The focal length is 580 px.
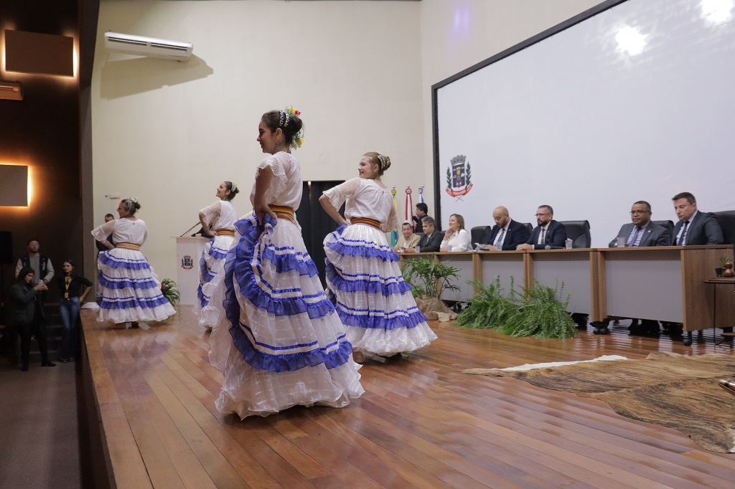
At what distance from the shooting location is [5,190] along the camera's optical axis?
362 inches

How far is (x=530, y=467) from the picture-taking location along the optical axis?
6.47 ft

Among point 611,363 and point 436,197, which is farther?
point 436,197

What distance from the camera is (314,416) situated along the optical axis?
2.65 meters

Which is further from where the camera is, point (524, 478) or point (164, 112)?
point (164, 112)

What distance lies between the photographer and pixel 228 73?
1030 centimetres

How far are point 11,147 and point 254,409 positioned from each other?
8.86m

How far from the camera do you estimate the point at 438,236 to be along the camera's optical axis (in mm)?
8328

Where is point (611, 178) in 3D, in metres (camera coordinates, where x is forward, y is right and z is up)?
(7.25, 3.06, 0.83)

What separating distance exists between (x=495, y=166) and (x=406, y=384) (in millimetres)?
6429

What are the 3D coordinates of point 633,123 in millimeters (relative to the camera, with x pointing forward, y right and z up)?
(6984, 3219, 1464)

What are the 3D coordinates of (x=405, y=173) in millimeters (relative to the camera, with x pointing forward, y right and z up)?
(10992, 731, 1347)

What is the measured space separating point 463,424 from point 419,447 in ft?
1.23

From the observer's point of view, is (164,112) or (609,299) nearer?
(609,299)

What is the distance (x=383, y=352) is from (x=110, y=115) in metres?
7.88

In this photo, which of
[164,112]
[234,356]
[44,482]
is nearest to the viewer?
[234,356]

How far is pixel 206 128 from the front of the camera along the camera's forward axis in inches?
401

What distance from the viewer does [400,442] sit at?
2271 mm

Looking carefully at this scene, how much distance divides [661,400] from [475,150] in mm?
7166

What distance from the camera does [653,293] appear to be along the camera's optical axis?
501 cm

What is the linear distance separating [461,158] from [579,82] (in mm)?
2679

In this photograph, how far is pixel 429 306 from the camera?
22.9 ft

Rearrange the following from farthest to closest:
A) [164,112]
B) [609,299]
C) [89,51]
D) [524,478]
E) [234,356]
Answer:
[164,112]
[89,51]
[609,299]
[234,356]
[524,478]
